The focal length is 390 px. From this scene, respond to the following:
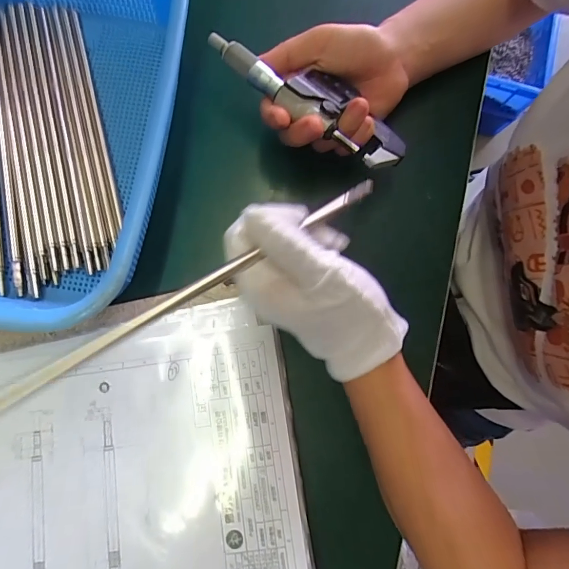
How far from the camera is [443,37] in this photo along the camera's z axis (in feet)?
0.933

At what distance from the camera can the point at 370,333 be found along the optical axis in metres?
0.221

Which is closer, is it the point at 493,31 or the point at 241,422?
the point at 241,422

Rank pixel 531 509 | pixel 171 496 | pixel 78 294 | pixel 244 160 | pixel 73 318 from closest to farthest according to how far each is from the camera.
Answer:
pixel 73 318 < pixel 171 496 < pixel 78 294 < pixel 244 160 < pixel 531 509

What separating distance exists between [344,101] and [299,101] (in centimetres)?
3.5

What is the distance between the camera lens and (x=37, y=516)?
25.9 centimetres

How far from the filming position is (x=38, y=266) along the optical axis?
0.284 m

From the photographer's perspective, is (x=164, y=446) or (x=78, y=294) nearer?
(x=164, y=446)

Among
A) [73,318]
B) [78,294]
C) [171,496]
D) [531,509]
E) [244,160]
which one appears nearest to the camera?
[73,318]

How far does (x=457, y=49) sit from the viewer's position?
30.2 centimetres

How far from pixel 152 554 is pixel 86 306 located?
164mm

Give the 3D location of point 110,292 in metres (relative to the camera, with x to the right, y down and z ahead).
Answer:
(-0.104, 0.004, 0.227)

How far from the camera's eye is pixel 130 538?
0.261 metres

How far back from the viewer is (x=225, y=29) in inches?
15.62

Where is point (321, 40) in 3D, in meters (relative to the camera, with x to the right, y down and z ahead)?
(0.026, -0.173, 0.263)

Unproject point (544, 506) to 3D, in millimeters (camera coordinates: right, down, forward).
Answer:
(447, 379, 749)

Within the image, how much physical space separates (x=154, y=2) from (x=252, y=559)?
1.356 ft

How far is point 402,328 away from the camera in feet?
0.773

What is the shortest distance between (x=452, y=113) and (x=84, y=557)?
428 millimetres

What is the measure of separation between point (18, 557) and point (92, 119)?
1.035ft

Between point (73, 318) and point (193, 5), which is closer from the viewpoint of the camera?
point (73, 318)

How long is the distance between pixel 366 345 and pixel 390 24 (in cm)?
23.5

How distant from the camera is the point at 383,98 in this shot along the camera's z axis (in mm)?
290
